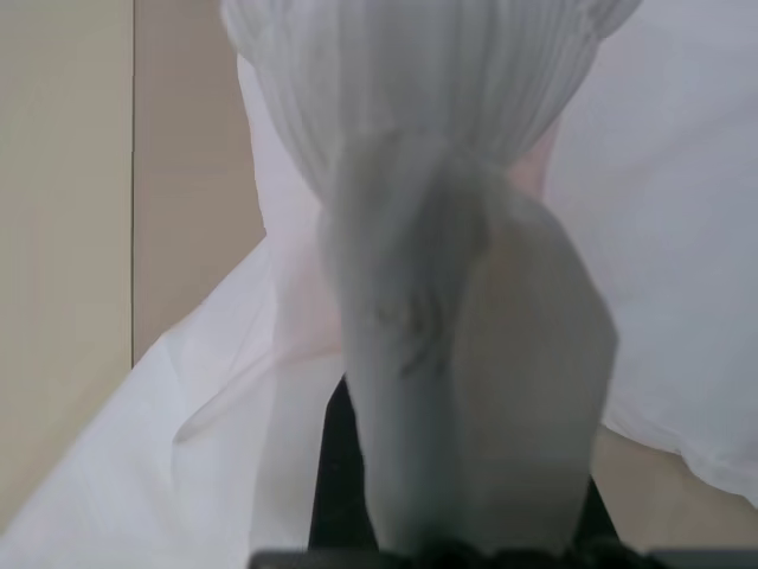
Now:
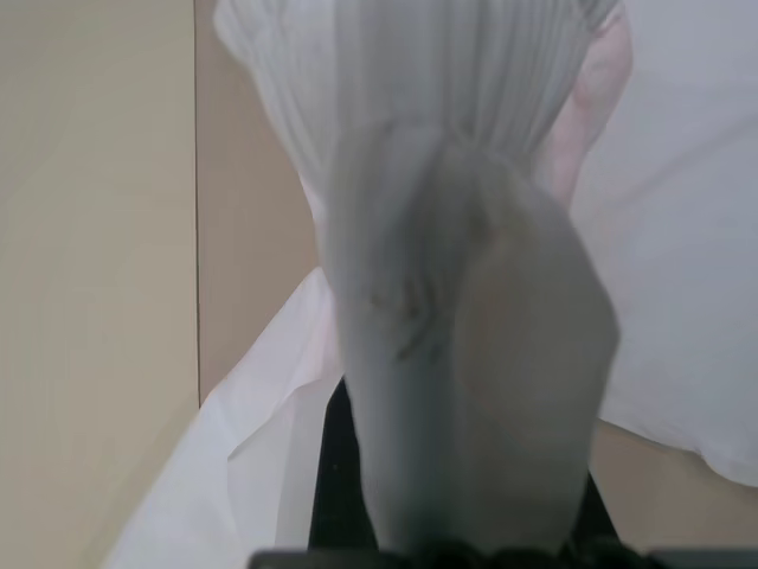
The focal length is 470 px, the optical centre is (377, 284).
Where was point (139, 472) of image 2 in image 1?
[82, 415]
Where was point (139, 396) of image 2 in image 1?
[82, 336]
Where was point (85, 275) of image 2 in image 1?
[23, 208]
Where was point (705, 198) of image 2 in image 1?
[679, 130]
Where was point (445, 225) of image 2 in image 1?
moved
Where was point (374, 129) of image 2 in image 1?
moved
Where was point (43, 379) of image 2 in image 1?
out of view
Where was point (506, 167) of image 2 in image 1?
moved
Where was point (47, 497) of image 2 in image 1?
out of view
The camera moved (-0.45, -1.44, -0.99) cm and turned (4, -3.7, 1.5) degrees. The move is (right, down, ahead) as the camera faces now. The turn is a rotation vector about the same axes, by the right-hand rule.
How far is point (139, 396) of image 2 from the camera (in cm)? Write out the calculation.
Match in image 1: (82, 336)
Lens distortion: small
Corrected for the turn = (82, 336) rotated by (-4, 3.7, -1.5) degrees = (122, 374)
Shift in y = 374 - 396 = -22 px
Pixels from centre = 374 - 284 = 90 px
Depth = (focal length * move down - pixels from centre * move ahead) / shift = (470 * (-1.44) - 90 * (-0.99)) / (-22) = (-676.8 - (-89.1)) / (-22) = -587.7 / (-22) = 26.7 cm
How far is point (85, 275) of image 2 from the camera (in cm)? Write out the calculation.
Match in image 1: (23, 208)
Lens distortion: small
Corrected for the turn = (23, 208) rotated by (-4, 3.7, -1.5) degrees = (70, 252)
Shift in y = 252 - 275 = -23 px
Pixels from centre = 252 - 284 = -32 px
Depth = (focal length * move down - pixels from centre * move ahead) / shift = (470 * (-1.44) - (-32) * (-0.99)) / (-23) = (-676.8 - 31.68) / (-23) = -708.48 / (-23) = 30.8 cm
